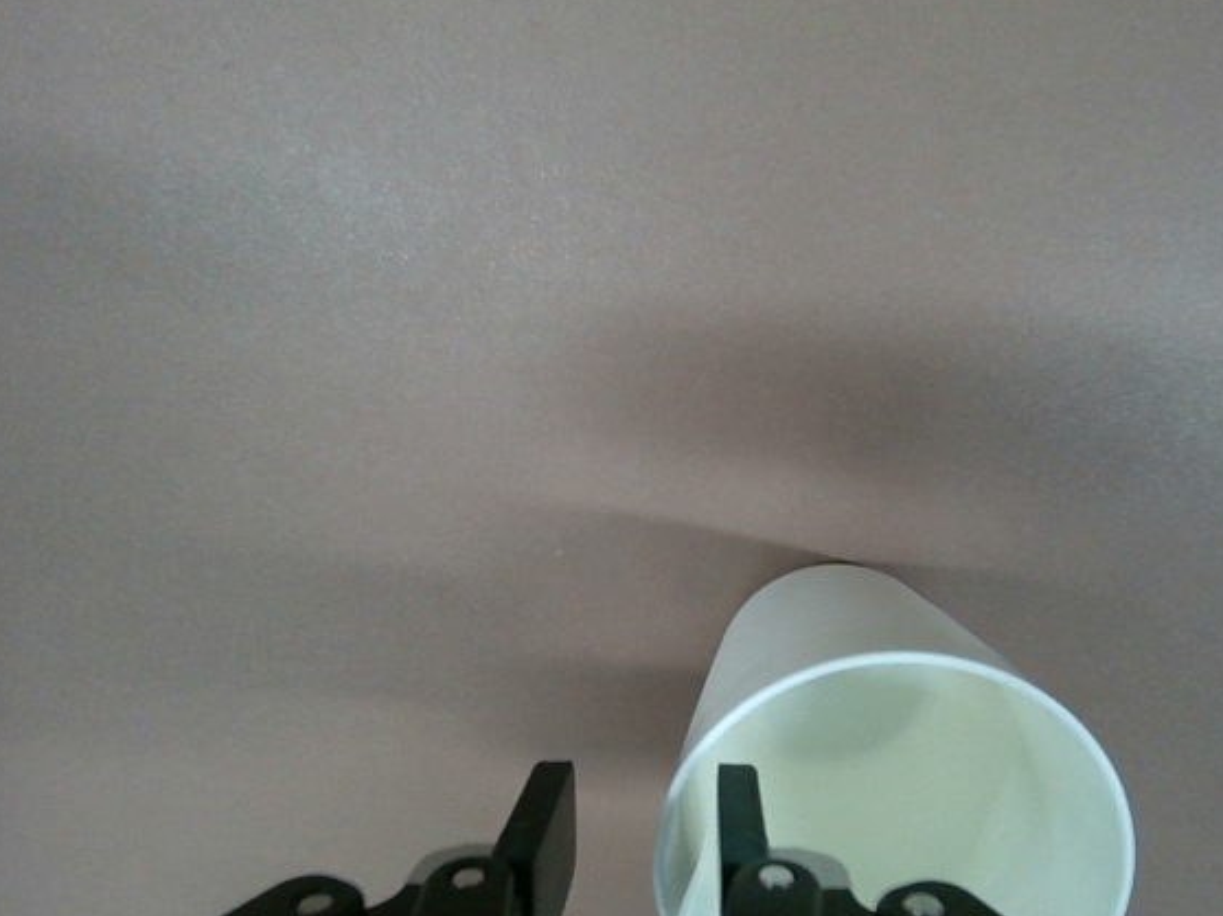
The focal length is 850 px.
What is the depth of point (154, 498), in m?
0.208
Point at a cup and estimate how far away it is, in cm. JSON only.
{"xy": [915, 763], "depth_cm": 20.7}
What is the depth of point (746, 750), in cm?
22.2
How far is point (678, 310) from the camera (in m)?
0.196
